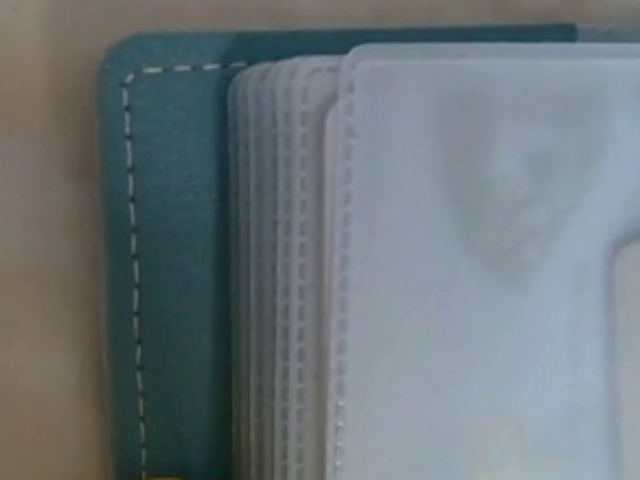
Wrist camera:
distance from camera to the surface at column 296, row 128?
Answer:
It's roughly 8.2 cm from the lens.
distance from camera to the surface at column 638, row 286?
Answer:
It's roughly 10.3 cm from the lens.
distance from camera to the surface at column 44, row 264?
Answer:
It's roughly 8.7 cm from the lens.
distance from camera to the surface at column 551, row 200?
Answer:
It's roughly 9.6 cm from the lens.
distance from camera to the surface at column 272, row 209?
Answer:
It's roughly 8.5 cm from the lens.
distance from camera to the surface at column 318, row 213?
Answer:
It's roughly 8.4 cm from the lens.
